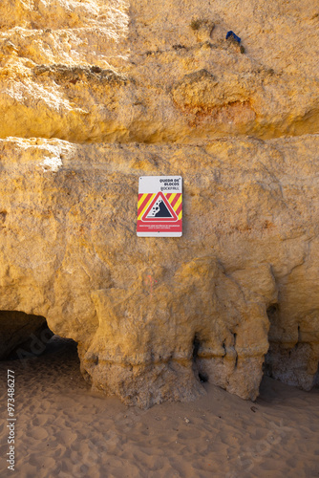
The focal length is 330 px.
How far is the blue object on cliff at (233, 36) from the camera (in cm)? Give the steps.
Edge pixels: (225, 35), (240, 40)
Physical size ≈ 22.1 cm
Size in pixels = √((240 − 225)² + (40 − 35)²) = 16 px
Distance = focal length × physical size / size in pixels = 330 × 22.1 / 16 = 455.8 cm
